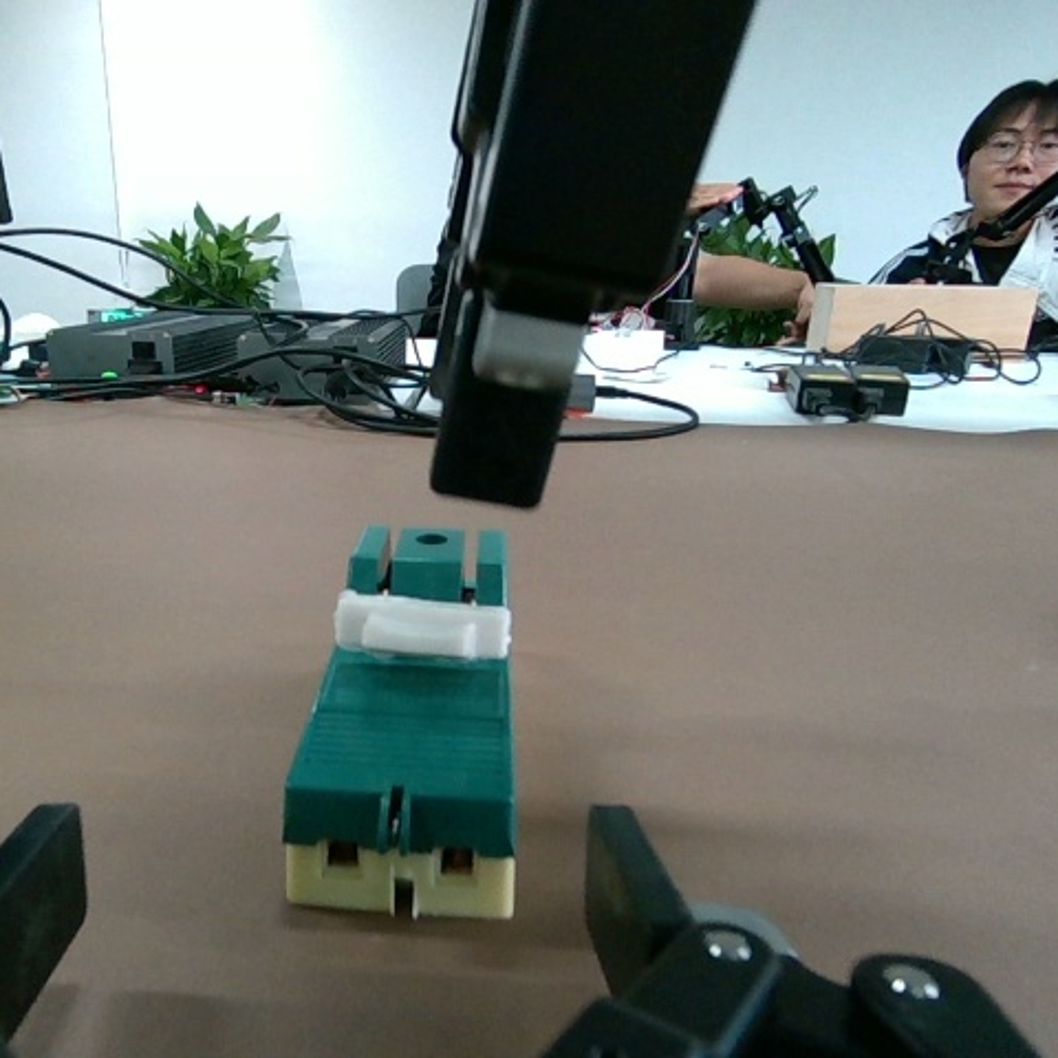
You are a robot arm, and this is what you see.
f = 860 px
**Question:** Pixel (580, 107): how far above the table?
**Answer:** Around 14.1 centimeters.

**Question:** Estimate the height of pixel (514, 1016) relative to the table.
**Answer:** Around 0.0 centimeters.

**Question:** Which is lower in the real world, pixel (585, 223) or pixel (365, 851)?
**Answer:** Pixel (365, 851).

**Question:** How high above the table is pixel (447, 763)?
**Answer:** Around 2.9 centimeters.

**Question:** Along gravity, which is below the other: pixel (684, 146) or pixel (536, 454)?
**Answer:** Pixel (536, 454).

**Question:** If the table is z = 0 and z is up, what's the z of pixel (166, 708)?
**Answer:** Around 0.0 centimeters.

